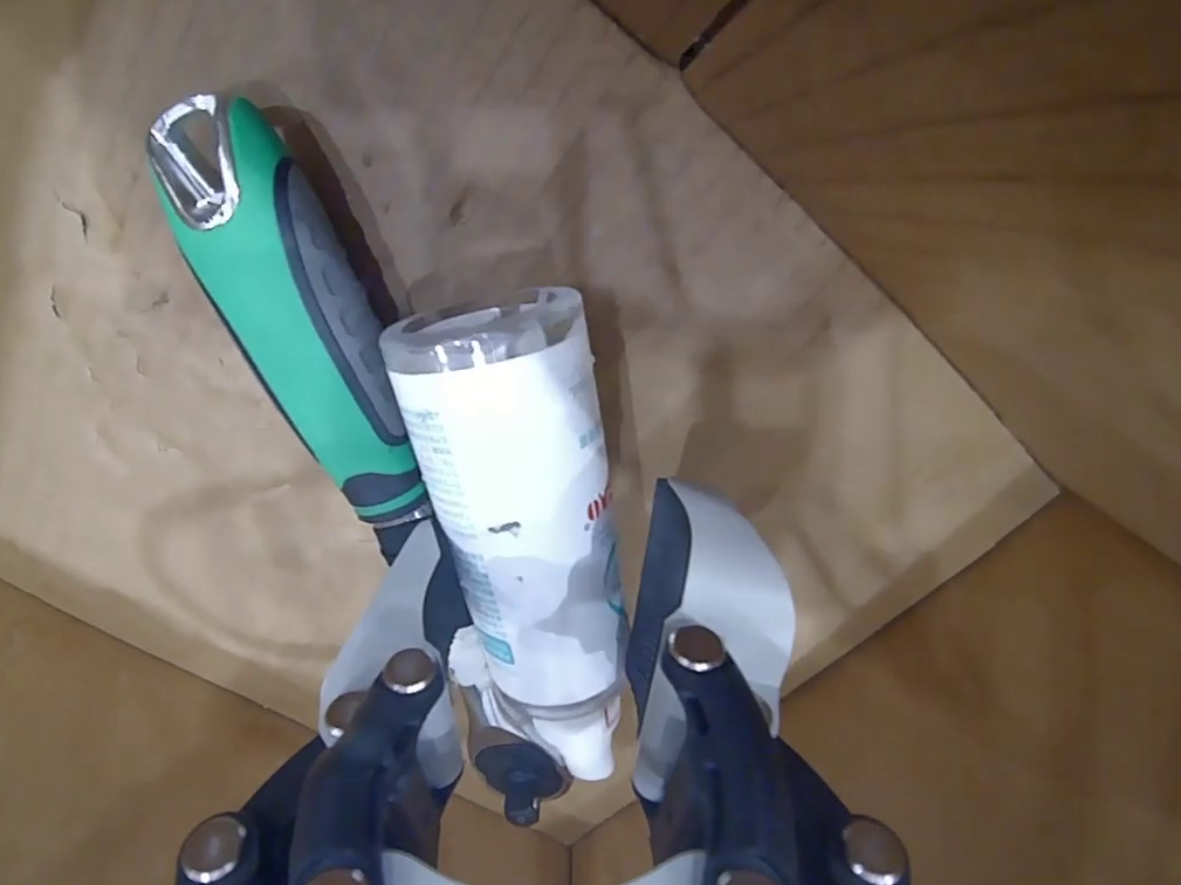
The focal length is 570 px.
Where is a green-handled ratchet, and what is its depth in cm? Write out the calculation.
Pixel: (255, 237)
Opposite edges: (181, 101), (411, 521)
Size in the image = √((411 - 181)² + (521 - 101)²) = 479 px
Physical size ≈ 9.3 cm
Distance = focal length × physical size / size in the image = 570 × 9.3 / 479 = 11.1 cm
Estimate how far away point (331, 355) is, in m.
0.112
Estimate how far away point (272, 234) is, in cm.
10.1
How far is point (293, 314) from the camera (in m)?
0.108
